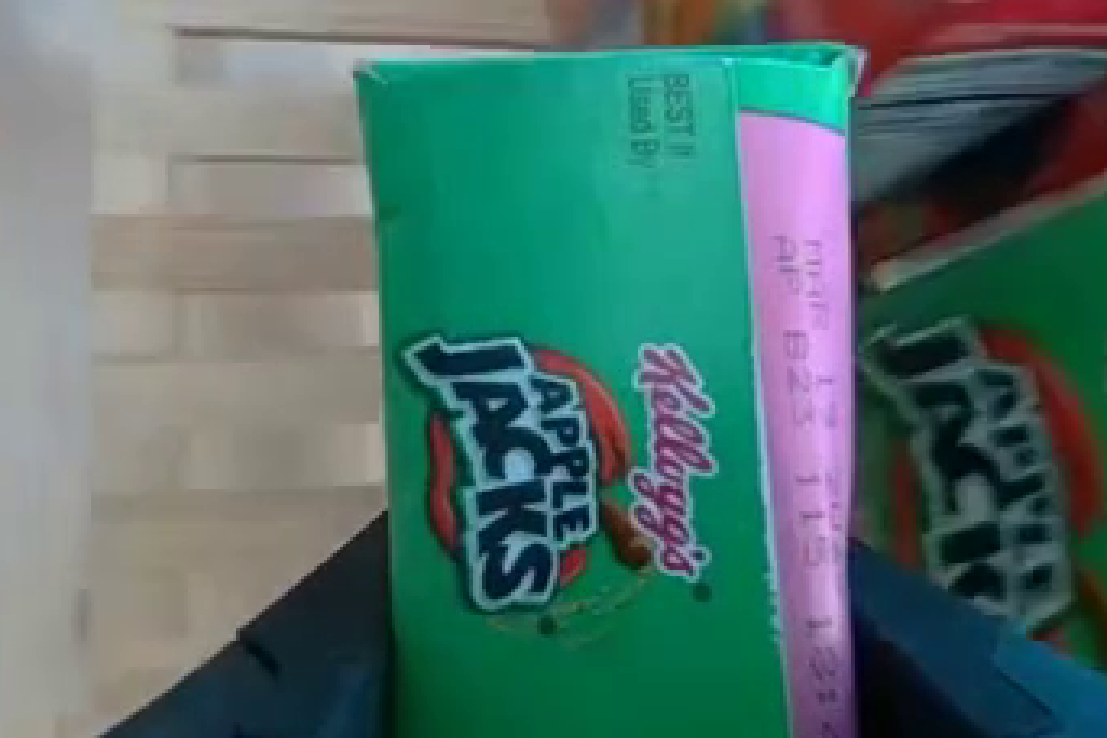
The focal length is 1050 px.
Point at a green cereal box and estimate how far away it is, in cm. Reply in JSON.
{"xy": [606, 186], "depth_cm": 7.8}
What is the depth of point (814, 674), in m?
0.076
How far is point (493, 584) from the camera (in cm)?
7.6
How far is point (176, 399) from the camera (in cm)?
20.1
